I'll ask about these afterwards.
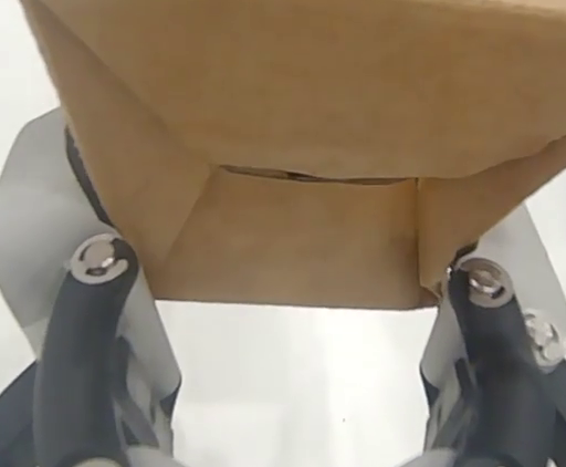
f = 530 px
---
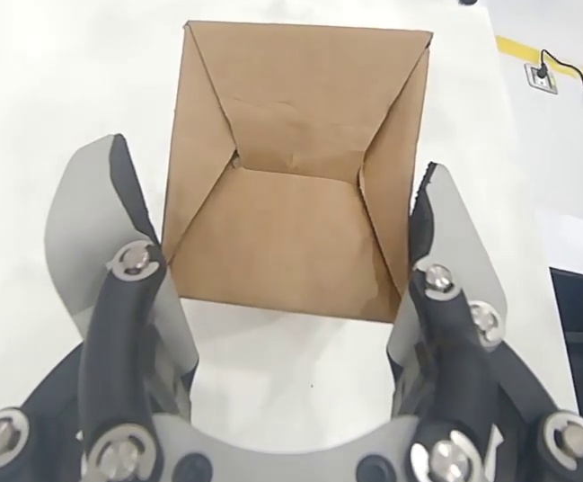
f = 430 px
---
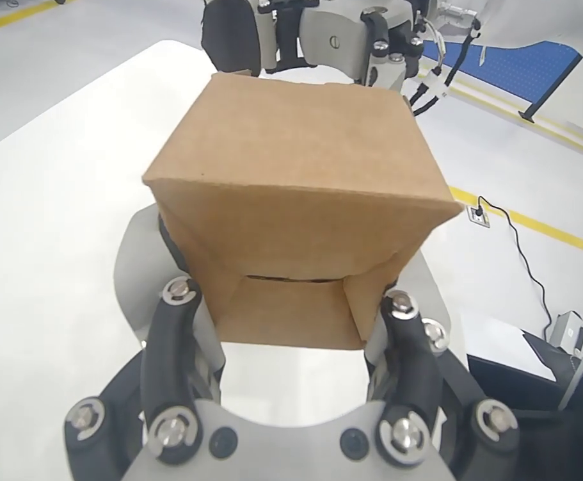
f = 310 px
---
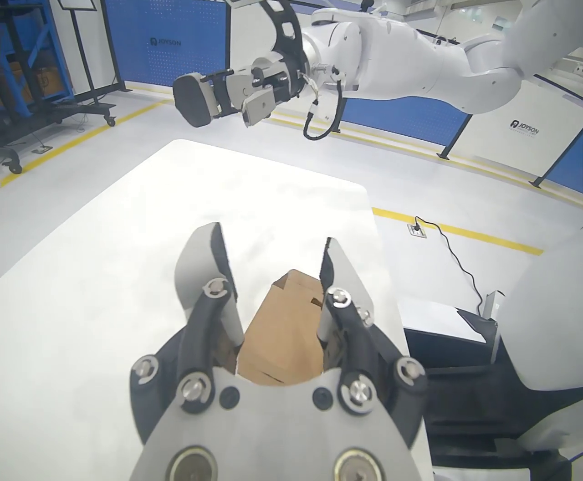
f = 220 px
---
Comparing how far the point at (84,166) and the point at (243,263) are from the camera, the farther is the point at (84,166).
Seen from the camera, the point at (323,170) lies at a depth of 204.4cm.
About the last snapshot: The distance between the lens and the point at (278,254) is 40.1cm.
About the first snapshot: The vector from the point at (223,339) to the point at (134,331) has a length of 19.2cm.
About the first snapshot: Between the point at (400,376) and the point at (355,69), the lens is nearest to the point at (355,69).
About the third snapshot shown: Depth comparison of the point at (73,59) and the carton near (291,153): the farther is the point at (73,59).
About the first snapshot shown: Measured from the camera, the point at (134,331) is 8.9cm away.
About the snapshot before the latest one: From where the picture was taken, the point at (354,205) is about 7.6cm away.
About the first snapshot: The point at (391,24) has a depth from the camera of 5.0cm.
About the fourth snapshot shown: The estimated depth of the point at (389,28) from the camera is 27.5cm.
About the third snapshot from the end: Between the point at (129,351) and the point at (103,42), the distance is 32.4cm.
